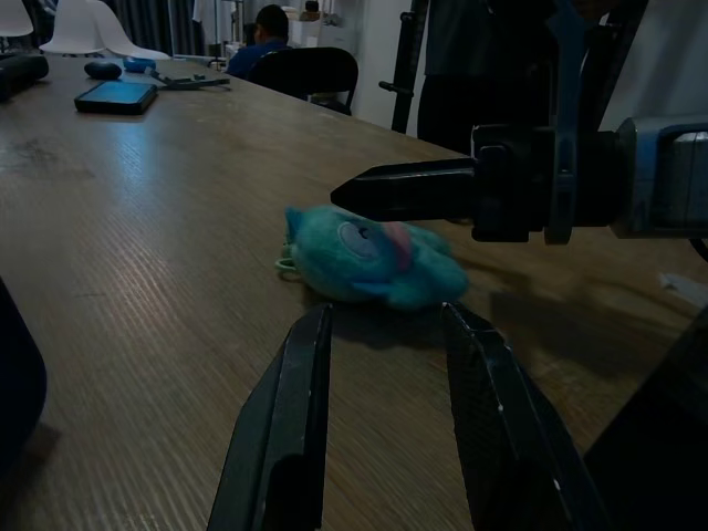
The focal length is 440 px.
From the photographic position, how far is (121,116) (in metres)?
0.579

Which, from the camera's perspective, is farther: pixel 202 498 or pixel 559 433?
pixel 202 498

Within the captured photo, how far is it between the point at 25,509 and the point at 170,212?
0.233 metres

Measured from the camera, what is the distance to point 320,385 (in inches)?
3.04

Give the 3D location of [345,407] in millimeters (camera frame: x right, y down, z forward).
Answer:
(-4, 60, 188)

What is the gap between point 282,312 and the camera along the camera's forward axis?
0.242 m

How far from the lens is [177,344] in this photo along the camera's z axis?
0.211 m

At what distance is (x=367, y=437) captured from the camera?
176 mm

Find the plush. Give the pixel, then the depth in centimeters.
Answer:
[371,260], 22.9 centimeters

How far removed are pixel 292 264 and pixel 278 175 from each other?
18.6 cm

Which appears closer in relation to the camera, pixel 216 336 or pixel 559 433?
pixel 559 433

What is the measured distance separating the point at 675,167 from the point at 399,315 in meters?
0.147

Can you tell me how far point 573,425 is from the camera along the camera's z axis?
0.633 feet

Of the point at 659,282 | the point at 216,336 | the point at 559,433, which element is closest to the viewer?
the point at 559,433

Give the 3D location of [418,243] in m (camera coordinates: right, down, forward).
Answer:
(0.035, -0.014, 0.248)

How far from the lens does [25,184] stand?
14.21 inches

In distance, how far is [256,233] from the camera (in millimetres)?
318

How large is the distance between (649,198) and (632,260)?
173 millimetres
